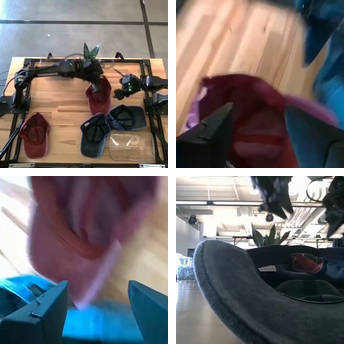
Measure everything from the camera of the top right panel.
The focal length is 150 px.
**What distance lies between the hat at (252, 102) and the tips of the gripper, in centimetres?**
roughly 19.3 centimetres

